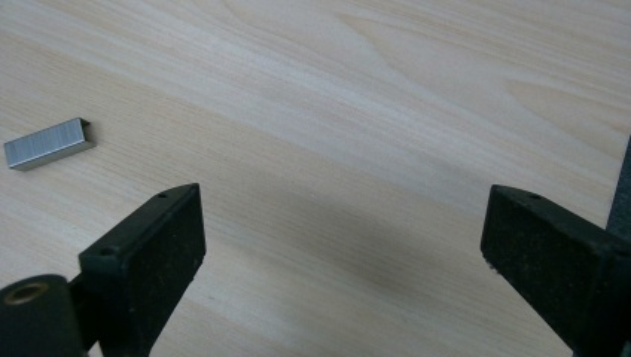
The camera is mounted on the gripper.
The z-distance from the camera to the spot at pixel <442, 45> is 16 centimeters.
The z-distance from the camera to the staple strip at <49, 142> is 15 centimeters.
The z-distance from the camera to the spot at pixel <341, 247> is 14 centimeters.
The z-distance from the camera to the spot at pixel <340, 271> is 14 centimeters.
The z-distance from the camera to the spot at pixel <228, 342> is 14 centimeters.
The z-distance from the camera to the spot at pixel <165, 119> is 15 centimeters.
